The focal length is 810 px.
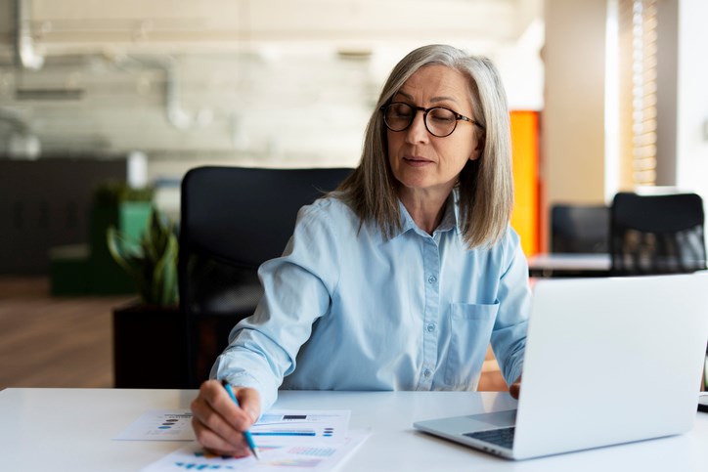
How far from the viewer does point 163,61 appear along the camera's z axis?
12312mm

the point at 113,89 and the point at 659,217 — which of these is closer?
the point at 659,217

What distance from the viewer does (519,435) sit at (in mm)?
974

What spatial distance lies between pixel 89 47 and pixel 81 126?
5354 millimetres

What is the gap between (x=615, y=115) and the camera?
6496 mm

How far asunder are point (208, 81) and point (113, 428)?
12.4 m

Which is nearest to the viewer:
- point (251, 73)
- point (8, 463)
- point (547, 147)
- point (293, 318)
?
point (8, 463)

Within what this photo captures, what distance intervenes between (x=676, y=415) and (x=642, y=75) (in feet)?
15.5

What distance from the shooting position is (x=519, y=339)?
159cm

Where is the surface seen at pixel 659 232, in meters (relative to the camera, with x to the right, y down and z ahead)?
(1.32, -0.02, 3.49)

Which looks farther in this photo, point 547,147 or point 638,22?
point 547,147

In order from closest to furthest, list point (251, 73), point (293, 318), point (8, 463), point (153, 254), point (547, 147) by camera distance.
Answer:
1. point (8, 463)
2. point (293, 318)
3. point (153, 254)
4. point (547, 147)
5. point (251, 73)

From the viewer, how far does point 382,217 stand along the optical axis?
1.51 m

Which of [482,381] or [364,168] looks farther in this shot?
[482,381]

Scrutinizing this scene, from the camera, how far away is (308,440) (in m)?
1.08

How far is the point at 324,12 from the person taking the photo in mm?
9500

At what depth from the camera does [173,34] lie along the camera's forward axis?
31.6 feet

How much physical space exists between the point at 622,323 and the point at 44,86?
14.0 m

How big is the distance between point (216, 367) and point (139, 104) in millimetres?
13444

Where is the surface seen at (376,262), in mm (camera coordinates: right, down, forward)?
(41, 49, 1507)

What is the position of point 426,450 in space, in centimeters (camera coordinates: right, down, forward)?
(9, 28, 104)

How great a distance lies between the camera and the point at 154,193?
981cm

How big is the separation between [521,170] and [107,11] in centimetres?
520
